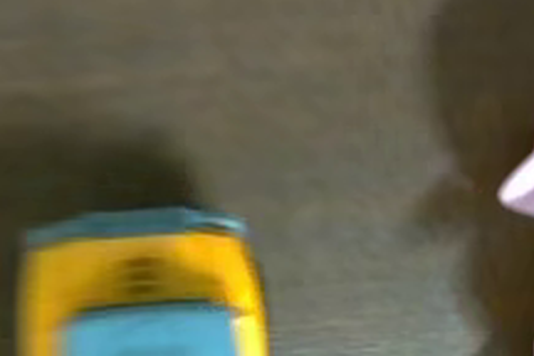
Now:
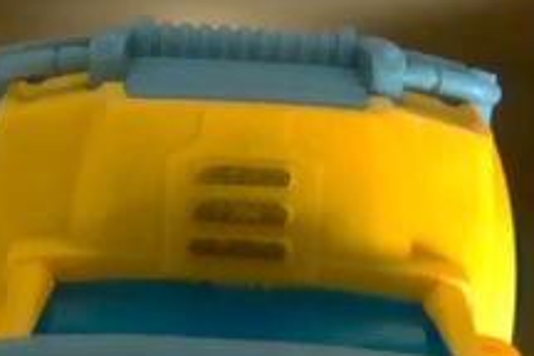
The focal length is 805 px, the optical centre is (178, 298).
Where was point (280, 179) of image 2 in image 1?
moved
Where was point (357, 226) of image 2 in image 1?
moved
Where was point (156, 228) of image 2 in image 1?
moved
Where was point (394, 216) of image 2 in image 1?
moved
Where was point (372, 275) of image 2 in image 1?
moved
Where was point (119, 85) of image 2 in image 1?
moved
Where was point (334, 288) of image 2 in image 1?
moved
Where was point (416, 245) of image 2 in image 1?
moved
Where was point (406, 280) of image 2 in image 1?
moved
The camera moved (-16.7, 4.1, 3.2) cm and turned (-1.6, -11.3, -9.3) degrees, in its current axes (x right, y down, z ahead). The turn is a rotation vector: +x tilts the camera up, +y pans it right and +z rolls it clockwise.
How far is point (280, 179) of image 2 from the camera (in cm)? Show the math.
In image 1: it moved, so can't triangulate
Depth: about 7.3 cm
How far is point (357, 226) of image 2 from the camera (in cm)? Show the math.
In image 1: it moved, so can't triangulate
Depth: about 7.3 cm
